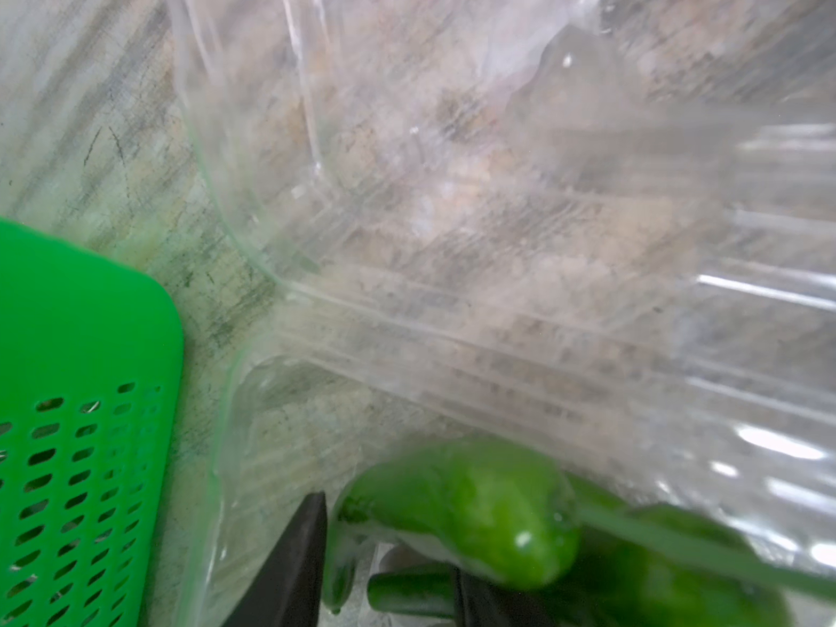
Prompt: Should a rope on the green basket at pixel <32, 341> be pulled rightwards to centre it in the frame?
Response: Yes

Prompt: Pulling the green basket at pixel <32, 341> to centre it in the picture: is the trailing edge its right or left side?
Response: Left

